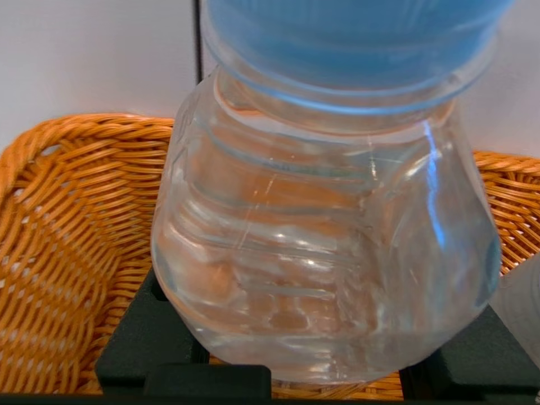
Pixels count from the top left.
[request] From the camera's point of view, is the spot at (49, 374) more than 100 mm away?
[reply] yes
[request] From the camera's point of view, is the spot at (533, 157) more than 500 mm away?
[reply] no
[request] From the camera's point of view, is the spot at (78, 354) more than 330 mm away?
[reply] no
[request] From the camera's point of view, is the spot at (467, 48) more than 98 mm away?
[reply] yes
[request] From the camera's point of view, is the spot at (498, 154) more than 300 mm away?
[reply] no
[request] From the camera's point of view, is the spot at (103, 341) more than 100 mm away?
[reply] yes
